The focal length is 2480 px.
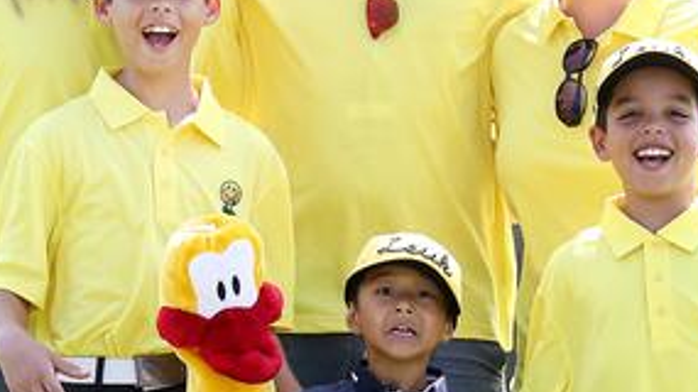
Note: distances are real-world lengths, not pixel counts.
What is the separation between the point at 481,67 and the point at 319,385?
2.77 feet

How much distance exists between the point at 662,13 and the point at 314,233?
2.99 ft

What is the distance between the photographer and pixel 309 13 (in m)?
5.59

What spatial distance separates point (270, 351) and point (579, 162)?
0.96m

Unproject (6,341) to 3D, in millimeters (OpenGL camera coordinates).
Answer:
(-663, -281, -4831)

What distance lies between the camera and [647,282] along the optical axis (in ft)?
16.0

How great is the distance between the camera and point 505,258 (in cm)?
576

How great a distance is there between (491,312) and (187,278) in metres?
1.20

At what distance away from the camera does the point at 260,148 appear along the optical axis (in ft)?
16.8

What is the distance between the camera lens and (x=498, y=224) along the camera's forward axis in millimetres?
5735

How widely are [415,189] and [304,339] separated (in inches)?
16.2

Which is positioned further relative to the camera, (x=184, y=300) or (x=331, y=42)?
(x=331, y=42)

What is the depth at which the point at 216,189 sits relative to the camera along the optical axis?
502 centimetres

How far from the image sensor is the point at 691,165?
4942 mm

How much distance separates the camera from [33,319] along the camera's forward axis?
501 cm

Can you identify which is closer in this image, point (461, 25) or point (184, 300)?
point (184, 300)

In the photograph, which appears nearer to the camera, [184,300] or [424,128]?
[184,300]

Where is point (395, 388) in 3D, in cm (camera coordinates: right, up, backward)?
(9, -39, -502)

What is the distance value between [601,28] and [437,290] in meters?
0.77

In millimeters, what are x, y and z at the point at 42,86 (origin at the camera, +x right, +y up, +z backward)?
(-642, 229, -5225)

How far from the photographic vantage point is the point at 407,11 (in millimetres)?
5578
